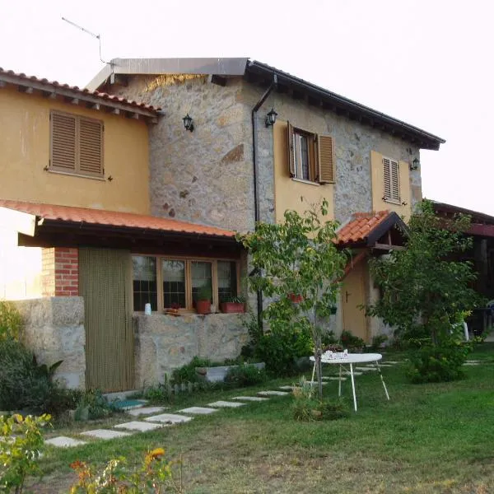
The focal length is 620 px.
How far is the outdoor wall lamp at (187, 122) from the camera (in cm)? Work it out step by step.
Opposite edges: (187, 114), (191, 132)
Physical span ≈ 37.3 cm
Span in pixels = √((191 - 187)² + (132 - 114)²) = 18 px
Depth = focal length × physical span / span in pixels = 620 × 37.3 / 18 = 1284.8 cm
